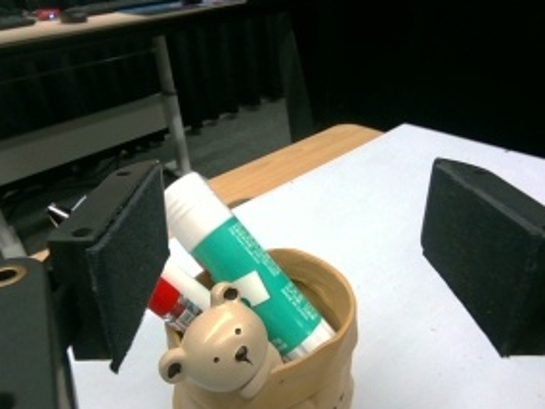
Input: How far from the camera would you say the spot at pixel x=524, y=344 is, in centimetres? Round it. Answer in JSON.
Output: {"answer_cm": 8}
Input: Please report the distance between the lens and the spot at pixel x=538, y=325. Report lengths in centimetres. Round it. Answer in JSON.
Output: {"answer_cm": 8}
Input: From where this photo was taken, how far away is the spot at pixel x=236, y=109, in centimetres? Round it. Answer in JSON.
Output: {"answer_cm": 250}
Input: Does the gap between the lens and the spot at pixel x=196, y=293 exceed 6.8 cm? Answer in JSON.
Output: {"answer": true}
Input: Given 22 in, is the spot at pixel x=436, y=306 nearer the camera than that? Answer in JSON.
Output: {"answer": true}
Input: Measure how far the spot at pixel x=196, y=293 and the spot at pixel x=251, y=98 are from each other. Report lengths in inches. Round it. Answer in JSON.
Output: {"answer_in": 99}
